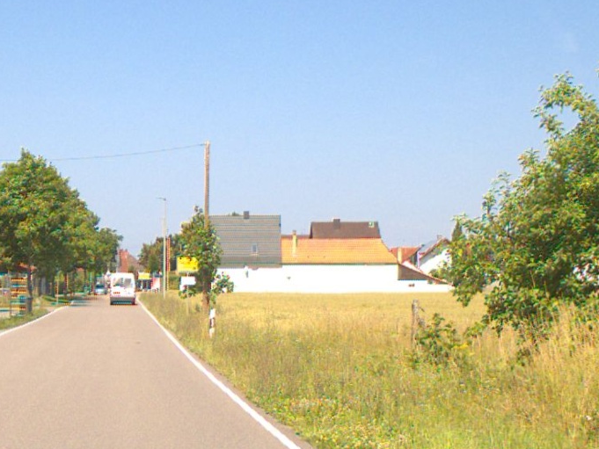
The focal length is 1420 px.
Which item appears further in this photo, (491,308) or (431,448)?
(491,308)

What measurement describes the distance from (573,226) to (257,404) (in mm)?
4757

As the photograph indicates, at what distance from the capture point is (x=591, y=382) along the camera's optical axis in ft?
48.2

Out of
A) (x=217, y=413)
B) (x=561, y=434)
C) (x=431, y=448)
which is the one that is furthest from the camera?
(x=217, y=413)

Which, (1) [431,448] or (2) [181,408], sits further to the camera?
(2) [181,408]

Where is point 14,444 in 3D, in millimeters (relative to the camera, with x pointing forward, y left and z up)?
(14011, 2861, -2110)

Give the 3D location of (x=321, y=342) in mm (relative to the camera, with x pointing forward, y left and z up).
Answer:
(30981, -464, -2433)

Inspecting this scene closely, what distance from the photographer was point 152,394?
69.6 feet

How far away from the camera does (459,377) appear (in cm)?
1968

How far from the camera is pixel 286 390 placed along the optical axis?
19.4m

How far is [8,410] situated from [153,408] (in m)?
1.98

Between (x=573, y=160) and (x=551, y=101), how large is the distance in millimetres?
2223

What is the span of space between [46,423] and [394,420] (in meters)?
4.09

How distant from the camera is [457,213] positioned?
2038 centimetres

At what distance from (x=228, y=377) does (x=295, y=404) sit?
8.48 meters

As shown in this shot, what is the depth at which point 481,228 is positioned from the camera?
2021cm

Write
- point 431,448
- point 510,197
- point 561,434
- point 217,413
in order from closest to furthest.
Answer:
point 431,448, point 561,434, point 217,413, point 510,197

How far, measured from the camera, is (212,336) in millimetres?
35660

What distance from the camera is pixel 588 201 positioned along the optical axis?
20164 millimetres

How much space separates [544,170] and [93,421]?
22.3ft

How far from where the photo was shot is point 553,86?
835 inches

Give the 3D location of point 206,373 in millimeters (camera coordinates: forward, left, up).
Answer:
(26537, 1739, -2662)
